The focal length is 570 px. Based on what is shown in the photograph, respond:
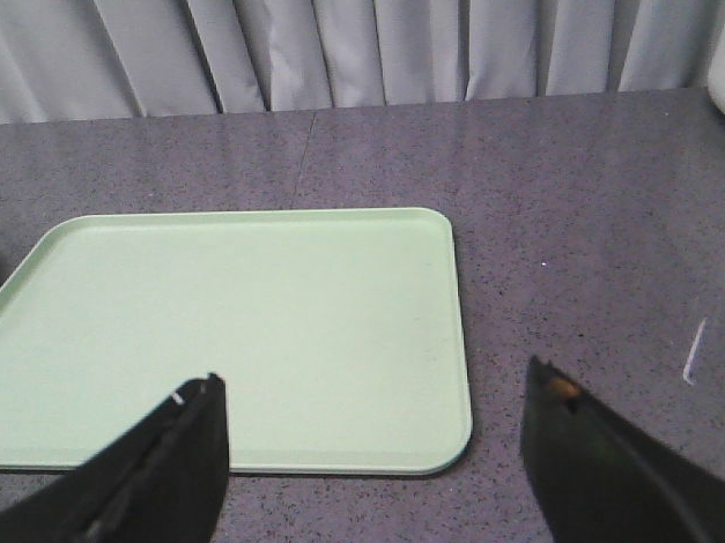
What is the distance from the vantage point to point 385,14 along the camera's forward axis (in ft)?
2.199

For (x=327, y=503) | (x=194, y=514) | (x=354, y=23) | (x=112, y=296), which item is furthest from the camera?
(x=354, y=23)

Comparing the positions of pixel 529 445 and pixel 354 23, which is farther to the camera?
pixel 354 23

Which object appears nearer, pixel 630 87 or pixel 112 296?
pixel 112 296

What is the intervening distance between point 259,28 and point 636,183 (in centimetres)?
46.7

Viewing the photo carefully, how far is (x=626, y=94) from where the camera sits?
70.6cm

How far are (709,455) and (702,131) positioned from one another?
42.4cm

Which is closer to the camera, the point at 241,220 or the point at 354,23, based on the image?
the point at 241,220

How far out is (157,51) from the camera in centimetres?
70.5

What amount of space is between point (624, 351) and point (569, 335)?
0.119 feet

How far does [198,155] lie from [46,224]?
0.177 meters

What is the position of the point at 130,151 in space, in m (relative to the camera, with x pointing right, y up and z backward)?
(-0.274, 0.141, -0.672)

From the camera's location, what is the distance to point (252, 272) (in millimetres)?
473

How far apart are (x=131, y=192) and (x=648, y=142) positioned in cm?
54.9

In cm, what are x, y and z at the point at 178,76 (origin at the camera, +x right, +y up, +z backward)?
(-23.5, 24.9, -72.7)

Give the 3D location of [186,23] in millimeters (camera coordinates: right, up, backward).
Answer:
(-214, 302, -691)

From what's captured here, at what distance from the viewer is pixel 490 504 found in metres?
0.317

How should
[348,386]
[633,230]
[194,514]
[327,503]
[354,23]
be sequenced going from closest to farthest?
[194,514], [327,503], [348,386], [633,230], [354,23]

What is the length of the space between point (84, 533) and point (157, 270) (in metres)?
0.439

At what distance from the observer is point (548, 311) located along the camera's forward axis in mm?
426

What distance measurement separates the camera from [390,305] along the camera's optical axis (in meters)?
0.437

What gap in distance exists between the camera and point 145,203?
577mm

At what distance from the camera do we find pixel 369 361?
0.396 meters
